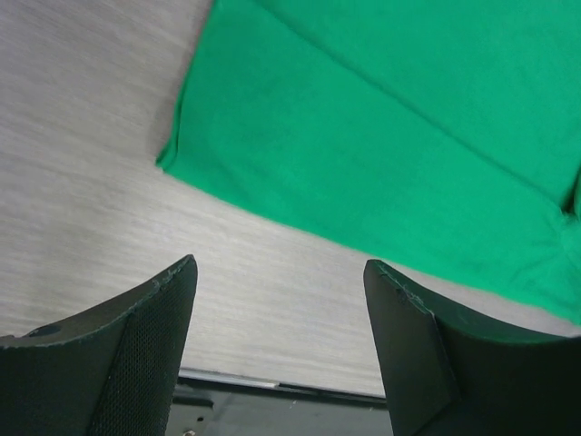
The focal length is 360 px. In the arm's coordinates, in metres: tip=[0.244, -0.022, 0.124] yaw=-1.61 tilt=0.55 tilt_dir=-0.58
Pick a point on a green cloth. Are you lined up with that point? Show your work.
Green cloth: at (406, 132)
Spot straight below the gripper: (235, 184)
Gap right in the picture ~ 0.132 m
Gap up in the picture ~ 0.030 m
Picture right, in the arm's axes = (cos(yaw), sin(yaw)) = (cos(-1.61), sin(-1.61)) = (-0.039, -0.999)
Picture up, in the arm's axes = (-sin(yaw), cos(yaw)) = (0.999, -0.039)
Move = gap right * picture right + gap up * picture up = 0.132 * (-0.039, -0.999) + 0.030 * (0.999, -0.039) = (0.025, -0.133) m
Goal = tip + move = (0.244, -0.022) + (0.025, -0.133) = (0.269, -0.155) m
Distance to move = sqrt(0.025**2 + (-0.133)**2) = 0.135 m
Lined up (within 0.02 m)? 0.135 >= 0.02, so no
